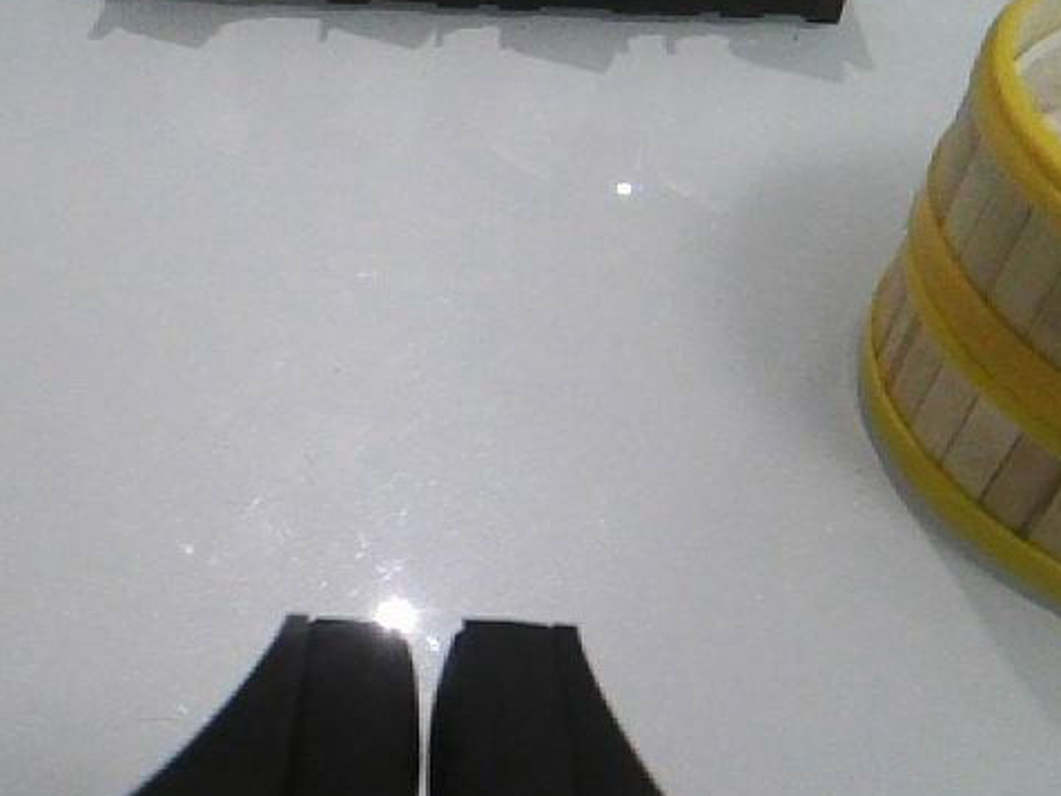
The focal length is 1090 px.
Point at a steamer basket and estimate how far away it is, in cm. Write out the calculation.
Location: (1001, 353)
Endpoints: (1000, 16), (1000, 562)
Apparent size = 562 - 16 = 546 px
Actual size ≈ 17.4 cm
Distance = focal length × actual size / apparent size = 1090 × 17.4 / 546 = 34.7 cm
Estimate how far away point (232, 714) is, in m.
0.094
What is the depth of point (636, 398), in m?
0.416
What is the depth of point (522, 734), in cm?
9.5
